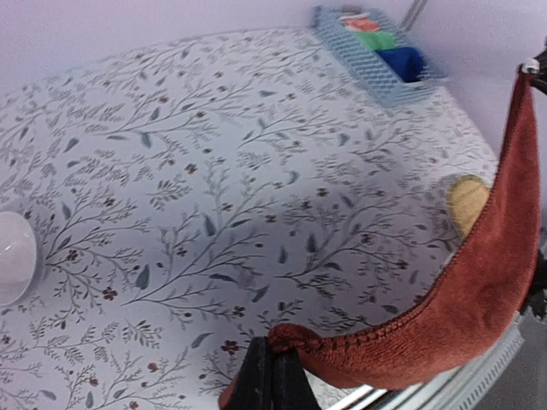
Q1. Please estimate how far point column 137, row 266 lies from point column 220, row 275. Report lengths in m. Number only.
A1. 0.107

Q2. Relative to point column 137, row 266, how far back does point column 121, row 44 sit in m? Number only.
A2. 0.140

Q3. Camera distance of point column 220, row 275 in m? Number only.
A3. 0.353

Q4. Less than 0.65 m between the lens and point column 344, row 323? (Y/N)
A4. Y

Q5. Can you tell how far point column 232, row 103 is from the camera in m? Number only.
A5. 0.478

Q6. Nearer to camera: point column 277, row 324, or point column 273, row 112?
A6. point column 277, row 324

